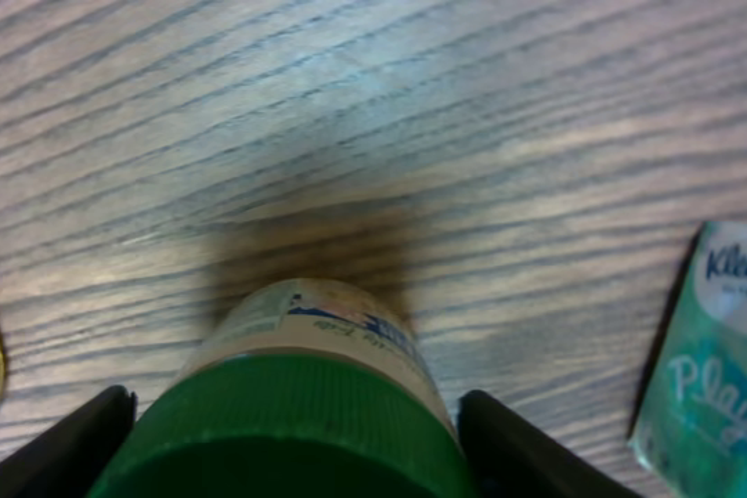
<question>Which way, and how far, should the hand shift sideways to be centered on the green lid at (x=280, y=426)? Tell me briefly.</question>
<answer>0.3cm left, approximately.</answer>
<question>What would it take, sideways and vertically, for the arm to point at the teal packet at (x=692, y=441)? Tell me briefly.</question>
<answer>It needs 9.8cm right and 2.2cm down.</answer>
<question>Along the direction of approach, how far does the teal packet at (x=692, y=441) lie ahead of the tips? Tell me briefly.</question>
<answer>1.2cm more.</answer>
